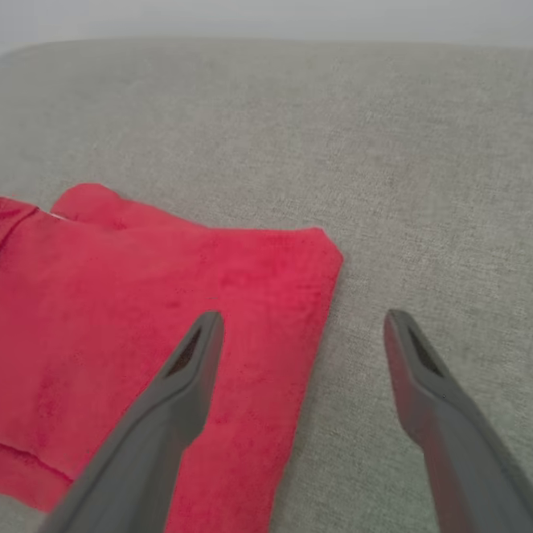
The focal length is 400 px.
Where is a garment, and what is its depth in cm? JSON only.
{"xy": [86, 335], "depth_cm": 17.0}
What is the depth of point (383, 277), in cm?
20.0
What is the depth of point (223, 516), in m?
0.142
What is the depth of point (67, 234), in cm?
20.0
